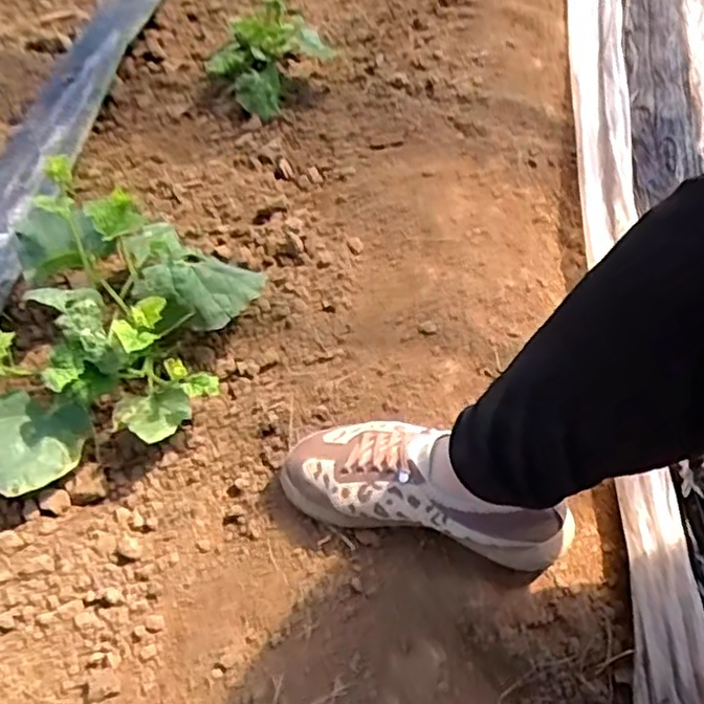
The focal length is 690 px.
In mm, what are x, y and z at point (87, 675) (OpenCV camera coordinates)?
(-211, 261, 570)

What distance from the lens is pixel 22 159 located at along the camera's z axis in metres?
0.911

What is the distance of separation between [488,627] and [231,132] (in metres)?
0.705

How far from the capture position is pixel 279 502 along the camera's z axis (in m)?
0.627

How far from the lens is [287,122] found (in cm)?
92.7

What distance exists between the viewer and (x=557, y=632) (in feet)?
1.777

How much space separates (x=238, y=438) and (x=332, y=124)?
45.6cm

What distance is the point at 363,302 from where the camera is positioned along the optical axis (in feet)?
2.469

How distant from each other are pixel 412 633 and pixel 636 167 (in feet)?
2.083

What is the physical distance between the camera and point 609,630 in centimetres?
55.0

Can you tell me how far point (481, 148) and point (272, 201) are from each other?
26.5cm

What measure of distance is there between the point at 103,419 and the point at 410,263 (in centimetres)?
35.8

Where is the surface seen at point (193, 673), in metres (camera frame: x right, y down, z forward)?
(-0.127, 0.260, 0.562)

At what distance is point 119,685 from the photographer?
0.560 metres

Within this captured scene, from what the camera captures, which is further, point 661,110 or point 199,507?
point 661,110

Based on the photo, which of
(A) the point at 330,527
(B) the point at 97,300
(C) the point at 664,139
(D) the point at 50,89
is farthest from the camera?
(D) the point at 50,89

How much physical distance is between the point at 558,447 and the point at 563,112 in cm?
65.5

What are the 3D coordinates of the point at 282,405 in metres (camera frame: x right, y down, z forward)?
(-0.066, 0.053, 0.682)

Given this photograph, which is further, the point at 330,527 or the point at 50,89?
the point at 50,89

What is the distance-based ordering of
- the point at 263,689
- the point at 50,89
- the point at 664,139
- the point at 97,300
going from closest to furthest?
the point at 263,689 < the point at 97,300 < the point at 664,139 < the point at 50,89

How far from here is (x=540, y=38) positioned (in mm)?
968

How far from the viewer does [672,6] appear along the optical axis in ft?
3.388
